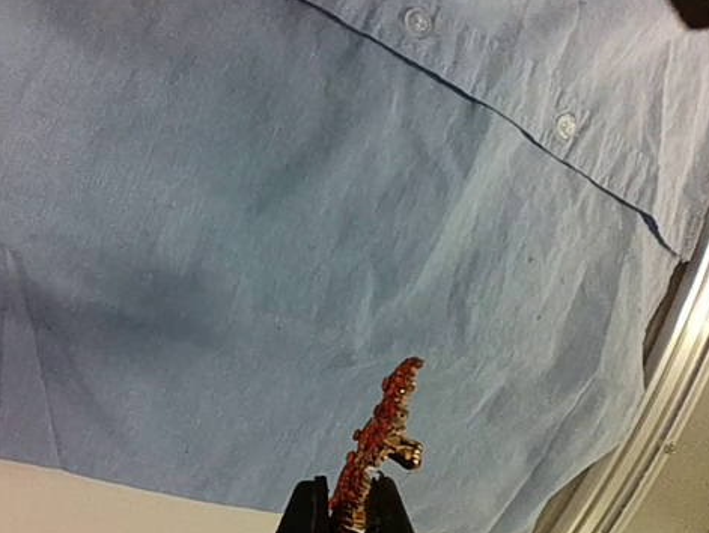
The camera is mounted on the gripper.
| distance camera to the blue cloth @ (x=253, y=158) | 6.7 in |
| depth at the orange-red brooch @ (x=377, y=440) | 3.8 in |
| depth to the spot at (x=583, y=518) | 12.3 in |
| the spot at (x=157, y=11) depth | 5.7 in |
